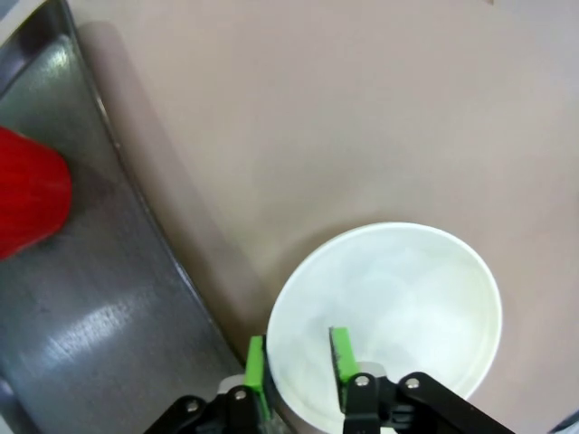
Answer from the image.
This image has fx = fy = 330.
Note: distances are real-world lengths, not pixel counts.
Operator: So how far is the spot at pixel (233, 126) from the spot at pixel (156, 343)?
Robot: 12.4 cm
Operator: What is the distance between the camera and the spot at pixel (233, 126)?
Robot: 16.5 cm
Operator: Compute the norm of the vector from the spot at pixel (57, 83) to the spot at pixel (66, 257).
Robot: 10.6 cm
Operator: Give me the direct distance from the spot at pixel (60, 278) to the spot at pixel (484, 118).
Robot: 27.6 cm
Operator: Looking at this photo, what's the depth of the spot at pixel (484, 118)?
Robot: 17.1 cm
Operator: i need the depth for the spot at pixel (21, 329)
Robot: 17.0 cm
